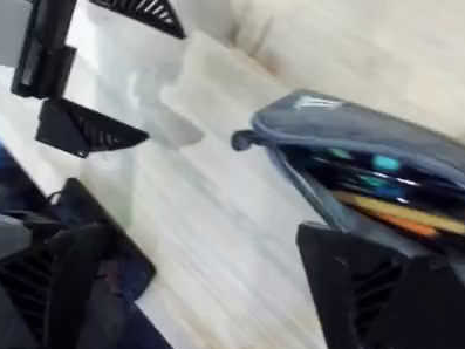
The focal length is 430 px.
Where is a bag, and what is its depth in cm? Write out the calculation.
Position in the image: (403, 176)
Edges: (370, 217), (403, 119)
Span in the image = sqrt((403 - 370)^2 + (217 - 119)^2) = 103 px
Physical span ≈ 8.6 cm
Distance = focal length * physical span / span in the image = 430 * 8.6 / 103 = 35.9 cm
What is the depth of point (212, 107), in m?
0.492
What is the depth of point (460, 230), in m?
0.332
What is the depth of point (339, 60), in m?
0.406
